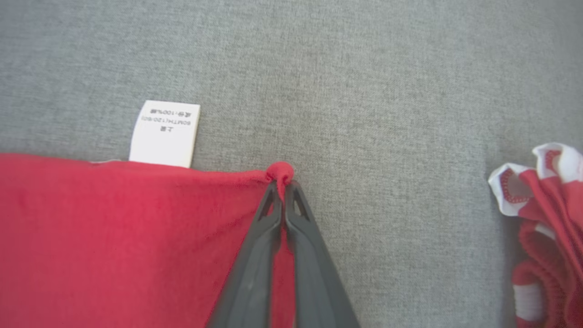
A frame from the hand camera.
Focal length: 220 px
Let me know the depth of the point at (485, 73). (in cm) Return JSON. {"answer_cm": 13.3}
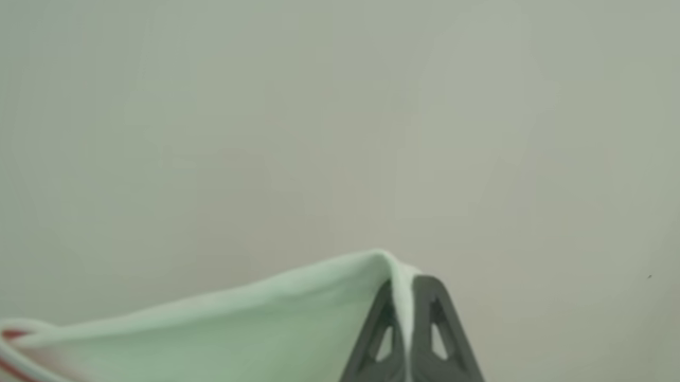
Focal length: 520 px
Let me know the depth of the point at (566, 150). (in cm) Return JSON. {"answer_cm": 42.4}
